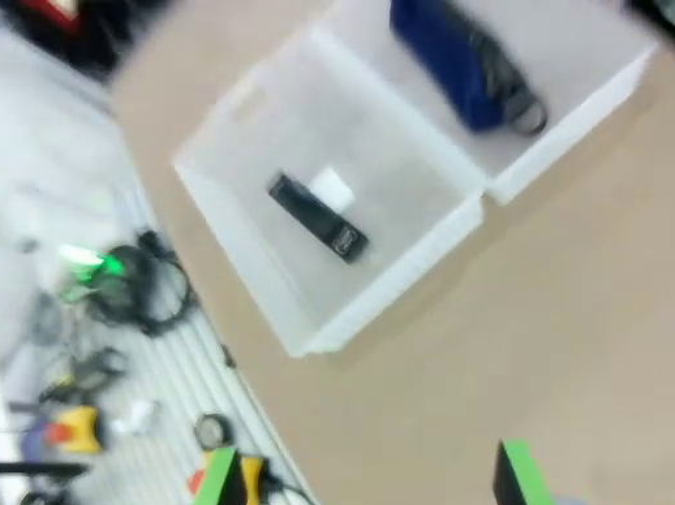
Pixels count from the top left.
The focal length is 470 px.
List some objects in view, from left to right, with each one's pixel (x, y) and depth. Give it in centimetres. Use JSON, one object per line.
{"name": "coiled black cable", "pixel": [114, 300], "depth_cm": 77.2}
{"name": "white plastic bin", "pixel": [309, 112], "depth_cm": 51.4}
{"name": "white paper piece", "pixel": [329, 186], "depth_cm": 49.0}
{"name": "black USB flash drive", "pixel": [343, 238], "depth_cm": 44.1}
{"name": "blue pouch", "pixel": [472, 69], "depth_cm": 35.8}
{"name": "white plastic bin", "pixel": [584, 59], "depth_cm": 39.6}

